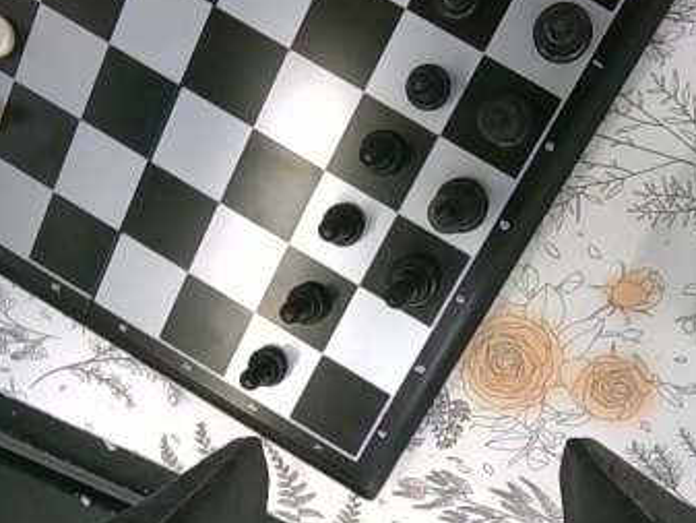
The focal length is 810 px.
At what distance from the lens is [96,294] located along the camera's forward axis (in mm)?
343

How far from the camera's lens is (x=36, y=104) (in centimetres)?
33.7

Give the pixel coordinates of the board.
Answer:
[290, 98]

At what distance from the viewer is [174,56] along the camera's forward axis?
12.52 inches

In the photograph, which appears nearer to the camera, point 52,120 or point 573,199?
point 573,199

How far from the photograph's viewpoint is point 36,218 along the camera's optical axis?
345mm

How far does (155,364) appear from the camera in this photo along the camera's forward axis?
34.0cm

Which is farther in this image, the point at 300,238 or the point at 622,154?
the point at 300,238

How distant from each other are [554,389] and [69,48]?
0.752ft

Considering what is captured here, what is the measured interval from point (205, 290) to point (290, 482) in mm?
92

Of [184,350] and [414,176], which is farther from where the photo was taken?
[184,350]

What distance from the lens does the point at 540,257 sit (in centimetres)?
30.7

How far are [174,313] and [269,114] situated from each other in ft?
0.29

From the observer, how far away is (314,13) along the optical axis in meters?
0.30

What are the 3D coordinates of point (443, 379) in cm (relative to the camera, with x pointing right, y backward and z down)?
(3.7, -30.8, 4.5)

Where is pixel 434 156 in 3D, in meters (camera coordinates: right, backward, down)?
(0.032, -0.296, -0.037)

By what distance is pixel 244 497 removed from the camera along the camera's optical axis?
0.442 ft

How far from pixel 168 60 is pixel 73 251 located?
87 millimetres
